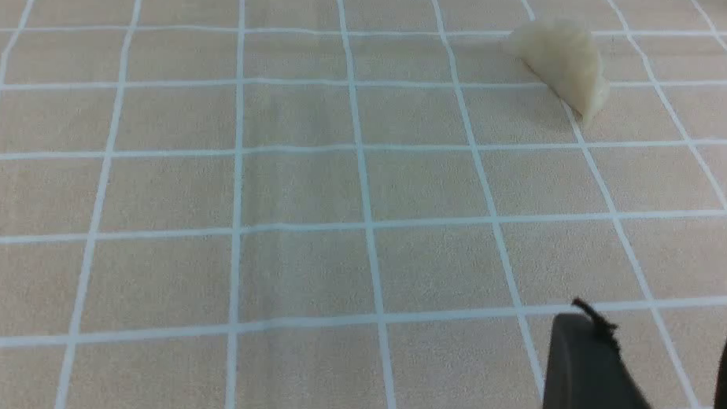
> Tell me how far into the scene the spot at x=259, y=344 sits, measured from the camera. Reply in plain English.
In this image, the depth of the spot at x=259, y=344 is roughly 22.1 centimetres.
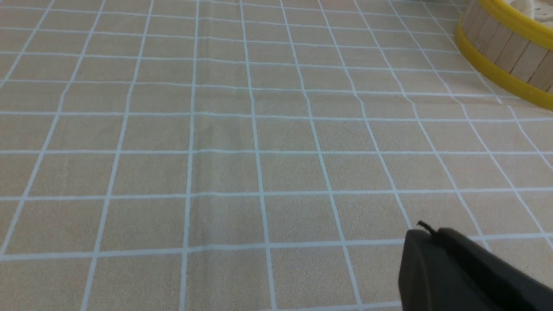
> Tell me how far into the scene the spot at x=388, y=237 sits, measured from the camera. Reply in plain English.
In this image, the depth of the spot at x=388, y=237 is roughly 24.8 centimetres.
